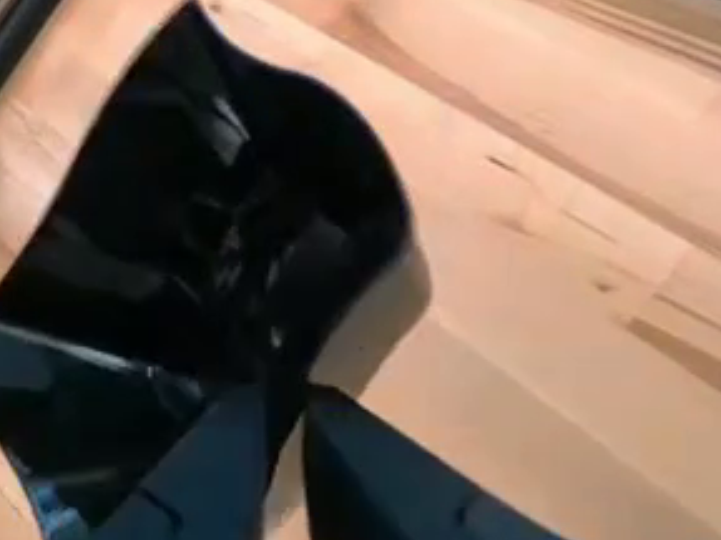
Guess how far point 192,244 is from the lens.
16.1 centimeters.

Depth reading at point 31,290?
16.9 centimeters.

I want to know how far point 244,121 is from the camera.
15.2 centimeters.

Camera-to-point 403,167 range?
41.0 centimeters.

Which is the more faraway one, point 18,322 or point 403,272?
Point 18,322.

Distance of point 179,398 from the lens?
15.7 centimeters.

